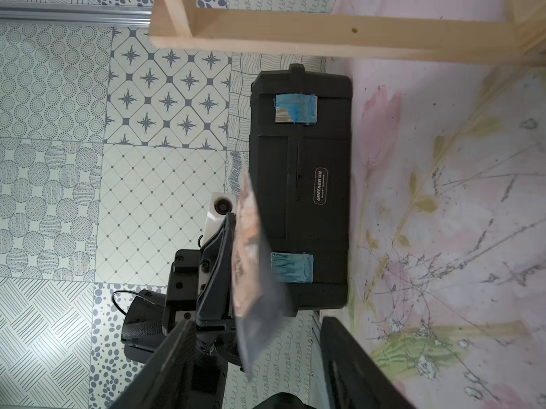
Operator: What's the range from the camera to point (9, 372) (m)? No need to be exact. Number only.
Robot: 0.57
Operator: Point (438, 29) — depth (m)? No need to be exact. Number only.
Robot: 0.13
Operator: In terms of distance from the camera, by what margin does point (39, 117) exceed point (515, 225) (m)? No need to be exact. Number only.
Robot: 0.40
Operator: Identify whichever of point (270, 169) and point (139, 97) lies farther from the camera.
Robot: point (139, 97)
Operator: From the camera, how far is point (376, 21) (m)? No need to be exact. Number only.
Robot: 0.13
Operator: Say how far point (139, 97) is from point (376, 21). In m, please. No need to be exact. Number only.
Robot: 0.65
